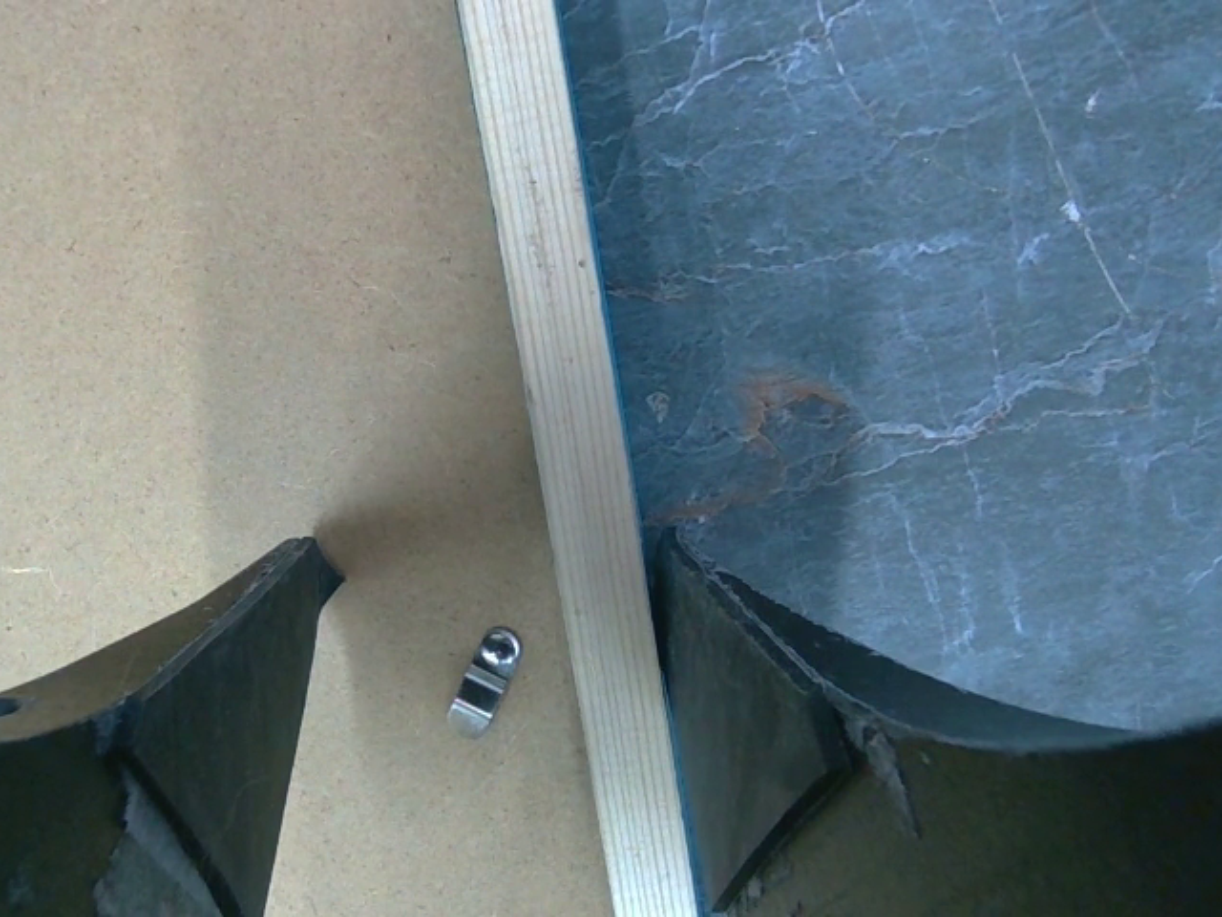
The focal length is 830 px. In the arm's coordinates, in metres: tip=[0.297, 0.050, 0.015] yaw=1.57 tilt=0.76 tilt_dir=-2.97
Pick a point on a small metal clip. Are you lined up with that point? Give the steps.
Small metal clip: at (485, 681)
Where the gripper would land if it went straight down: (488, 550)
Error right in the picture ≈ -0.001 m
Error up in the picture ≈ -0.025 m
Picture right, in the arm's axes = (cos(yaw), sin(yaw)) = (cos(1.57), sin(1.57)) = (0.001, 1.000)
Picture up, in the arm's axes = (-sin(yaw), cos(yaw)) = (-1.000, 0.001)
Move = error right × picture right + error up × picture up = -0.001 × (0.001, 1.000) + (-0.025) × (-1.000, 0.001) = (0.025, -0.001) m
Goal = tip + move = (0.297, 0.050) + (0.025, -0.001) = (0.322, 0.049) m
Length of the move = √(0.025² + (-0.001)²) = 0.025 m
Lined up (within 0.02 m)? 0.025 ≥ 0.02, so no
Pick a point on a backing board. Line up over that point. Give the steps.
Backing board: at (71, 287)
Where the gripper would land if it went straight down: (488, 550)
Error right in the picture ≈ -0.078 m
Error up in the picture ≈ 0.048 m
Picture right, in the arm's axes = (cos(yaw), sin(yaw)) = (cos(1.57), sin(1.57)) = (0.001, 1.000)
Picture up, in the arm's axes = (-sin(yaw), cos(yaw)) = (-1.000, 0.001)
Move = error right × picture right + error up × picture up = -0.078 × (0.001, 1.000) + 0.048 × (-1.000, 0.001) = (-0.048, -0.078) m
Goal = tip + move = (0.297, 0.050) + (-0.048, -0.078) = (0.249, -0.028) m
Length of the move = √((-0.048)² + (-0.078)²) = 0.092 m
Lined up to begin with (within 0.02 m)? 0.092 ≥ 0.02, so no
